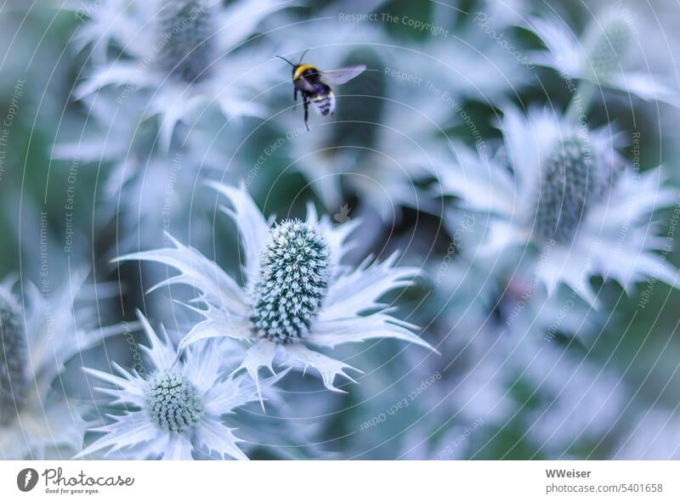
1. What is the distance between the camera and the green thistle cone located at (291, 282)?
The camera is 233 mm from the green thistle cone located at (291, 282).
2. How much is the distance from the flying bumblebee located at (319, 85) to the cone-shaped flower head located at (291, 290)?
~53 mm
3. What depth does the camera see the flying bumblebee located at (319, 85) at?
245 mm or so.
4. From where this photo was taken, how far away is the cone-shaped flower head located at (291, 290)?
Depth: 233 mm.
